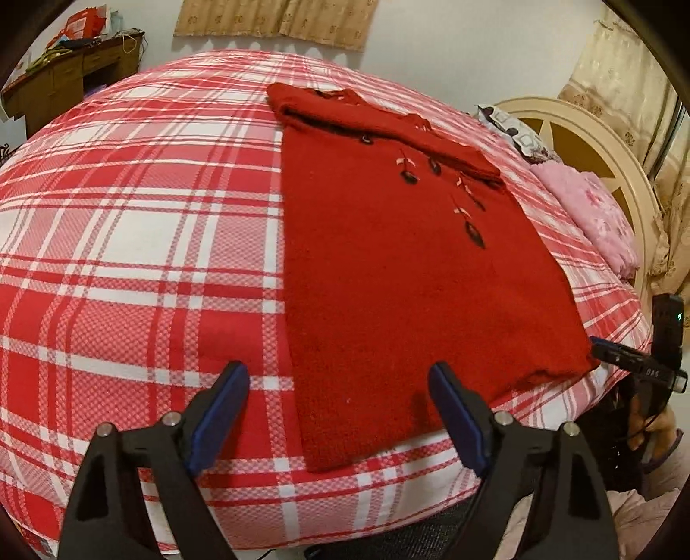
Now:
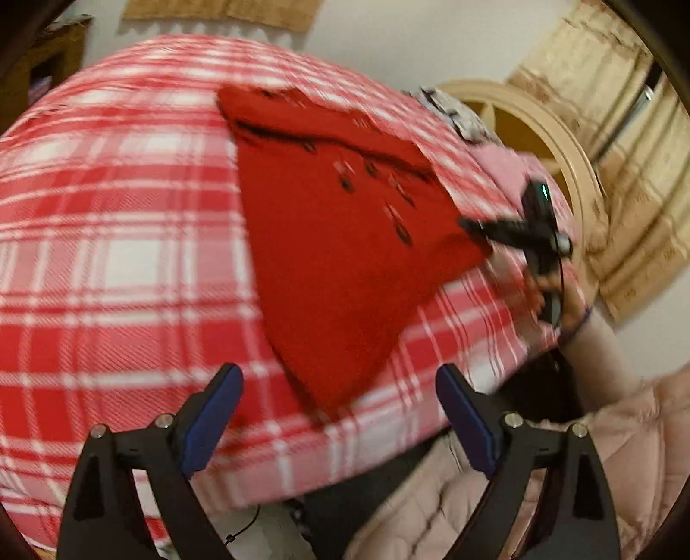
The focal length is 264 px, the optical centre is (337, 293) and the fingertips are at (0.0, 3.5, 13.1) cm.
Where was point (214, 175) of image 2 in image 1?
[254, 158]
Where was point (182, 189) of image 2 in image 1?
[215, 169]
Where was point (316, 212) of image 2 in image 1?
[371, 200]
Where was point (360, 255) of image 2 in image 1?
[423, 250]
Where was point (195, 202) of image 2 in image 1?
[227, 181]
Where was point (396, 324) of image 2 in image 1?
[464, 339]
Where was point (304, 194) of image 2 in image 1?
[357, 181]
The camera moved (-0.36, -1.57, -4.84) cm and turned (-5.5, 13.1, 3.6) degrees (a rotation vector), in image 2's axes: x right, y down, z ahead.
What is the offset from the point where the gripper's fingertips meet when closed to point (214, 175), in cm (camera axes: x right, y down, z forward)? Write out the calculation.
Same point in image 1: (254, 158)
Lens distortion: large, but it has little effect on this depth
With the camera's turn undone = (254, 158) rotated by (5.5, -13.1, -3.6) degrees = (162, 114)
Shift in y = 114 − 175 = -61 px
Pixels from centre = 114 − 293 = -179 px
Depth = (focal length × move down − pixels from centre × move ahead) ÷ shift = (264 × (-1.57) − (-179) × (-4.84)) ÷ (-61) = (-414.48 − 866.36) ÷ (-61) = -1280.84 ÷ (-61) = 21.0 cm
Right of the camera ≈ -11.5 cm
Down from the camera ≈ -11.1 cm
From the fingertips = (right, down, depth) − fingertips = (-11.5, -11.1, 21.0) − (0.0, 3.5, 13.1) = (-11.5, -14.6, 7.9) cm
Between the fingers? no
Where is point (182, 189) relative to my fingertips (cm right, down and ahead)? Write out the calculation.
Same point in image 1: (215, 169)
Lens distortion: too large to triangulate
Depth ≈ 18.4 cm
Right of the camera ≈ -13.2 cm
Down from the camera ≈ -8.9 cm
From the fingertips = (right, down, depth) − fingertips = (-13.2, -8.9, 18.4) − (0.0, 3.5, 13.1) = (-13.2, -12.4, 5.3) cm
Between the fingers? no
